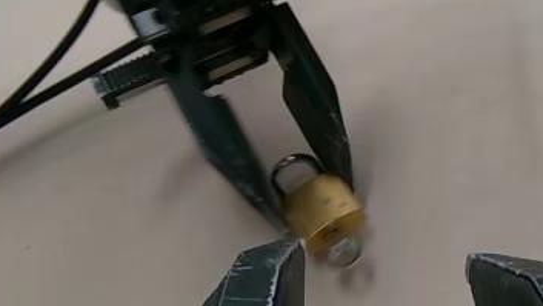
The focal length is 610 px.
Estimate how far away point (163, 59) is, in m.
0.209
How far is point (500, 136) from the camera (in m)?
0.225
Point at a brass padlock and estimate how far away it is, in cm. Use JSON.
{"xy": [323, 209], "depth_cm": 19.3}
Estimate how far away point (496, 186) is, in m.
0.209
